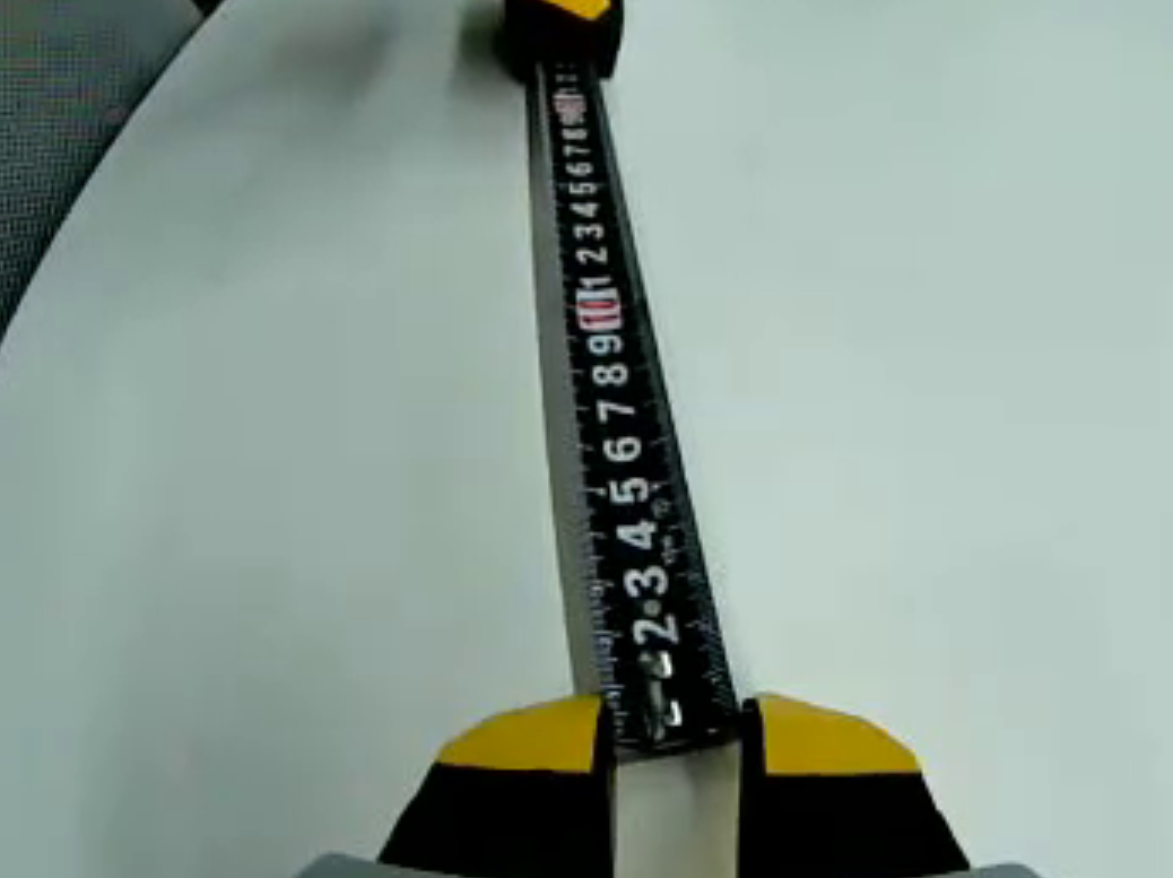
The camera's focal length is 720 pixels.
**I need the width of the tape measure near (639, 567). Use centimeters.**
2.6 cm

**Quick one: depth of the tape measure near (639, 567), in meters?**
0.131 m

